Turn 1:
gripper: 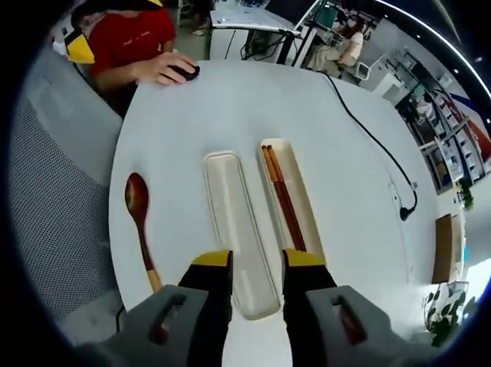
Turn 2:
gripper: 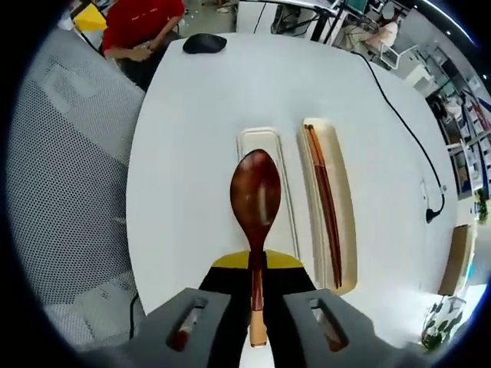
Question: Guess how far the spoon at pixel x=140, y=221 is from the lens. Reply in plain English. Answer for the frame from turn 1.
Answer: Roughly 17.1cm from the viewpoint.

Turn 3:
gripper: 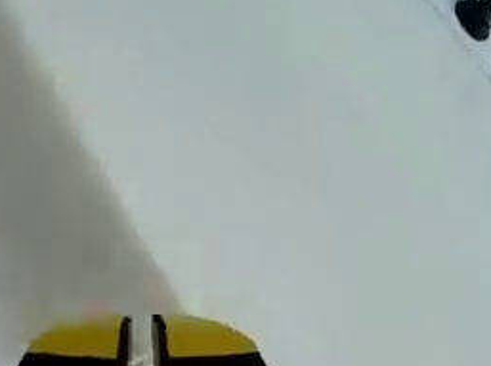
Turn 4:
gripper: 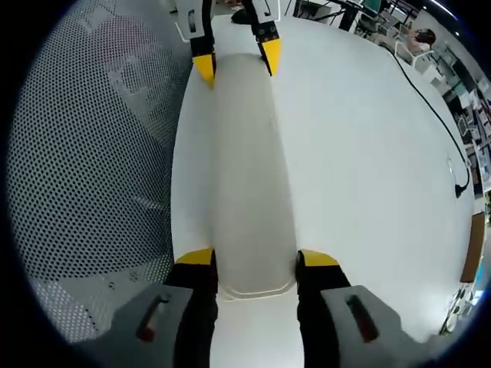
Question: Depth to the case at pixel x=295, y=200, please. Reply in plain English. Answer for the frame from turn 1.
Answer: Somewhere near 22.7cm.

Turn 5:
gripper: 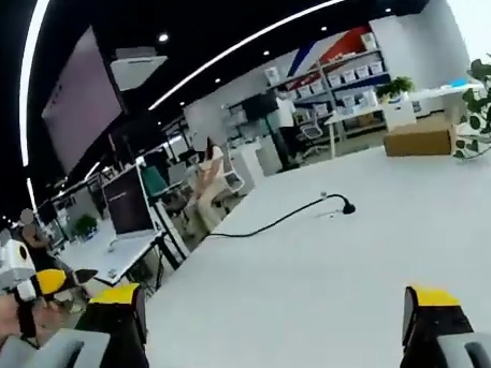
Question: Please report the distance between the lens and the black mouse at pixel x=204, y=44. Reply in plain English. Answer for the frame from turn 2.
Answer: Its depth is about 24.6cm.

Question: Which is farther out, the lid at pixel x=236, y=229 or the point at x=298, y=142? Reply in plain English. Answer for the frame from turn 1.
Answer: The point at x=298, y=142 is more distant.

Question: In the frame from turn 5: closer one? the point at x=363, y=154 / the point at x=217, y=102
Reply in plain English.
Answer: The point at x=363, y=154, by the look of it.

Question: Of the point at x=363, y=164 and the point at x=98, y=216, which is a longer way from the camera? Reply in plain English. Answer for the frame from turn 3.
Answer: The point at x=363, y=164, it's more distant.

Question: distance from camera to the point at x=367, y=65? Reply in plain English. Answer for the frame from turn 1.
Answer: About 136.6cm.

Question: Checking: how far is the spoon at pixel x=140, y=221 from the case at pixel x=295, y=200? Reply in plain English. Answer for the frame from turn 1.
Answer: Straight line: 21.8cm.

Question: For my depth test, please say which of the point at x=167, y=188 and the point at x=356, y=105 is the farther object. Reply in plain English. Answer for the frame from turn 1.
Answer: The point at x=356, y=105 is more distant.

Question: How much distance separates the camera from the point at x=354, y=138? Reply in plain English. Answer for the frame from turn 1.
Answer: Roughly 34.2cm.

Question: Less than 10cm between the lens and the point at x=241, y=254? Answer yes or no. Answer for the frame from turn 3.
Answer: no

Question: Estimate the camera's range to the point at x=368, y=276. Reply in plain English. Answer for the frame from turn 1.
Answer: Its depth is about 20.5cm.

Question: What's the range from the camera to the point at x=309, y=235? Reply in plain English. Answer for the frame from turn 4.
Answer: 13.0cm.

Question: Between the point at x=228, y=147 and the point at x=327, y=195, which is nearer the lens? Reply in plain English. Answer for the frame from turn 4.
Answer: It's the point at x=228, y=147.

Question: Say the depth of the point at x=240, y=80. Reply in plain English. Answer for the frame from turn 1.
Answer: The point at x=240, y=80 sits about 33.7cm away.

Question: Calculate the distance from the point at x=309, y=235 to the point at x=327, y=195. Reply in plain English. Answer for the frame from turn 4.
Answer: Straight line: 4.1cm.

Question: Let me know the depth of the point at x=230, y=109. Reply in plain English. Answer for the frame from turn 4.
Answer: The camera is 12.4cm from the point at x=230, y=109.

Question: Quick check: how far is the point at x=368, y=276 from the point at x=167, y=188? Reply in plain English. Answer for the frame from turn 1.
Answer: About 37.5cm.

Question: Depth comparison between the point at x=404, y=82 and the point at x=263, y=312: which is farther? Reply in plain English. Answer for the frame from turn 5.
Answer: The more distant is the point at x=404, y=82.

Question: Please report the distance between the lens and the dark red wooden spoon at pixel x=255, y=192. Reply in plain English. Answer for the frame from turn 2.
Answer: Maybe 12.0cm.

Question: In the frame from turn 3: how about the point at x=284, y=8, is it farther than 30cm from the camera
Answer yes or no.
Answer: no

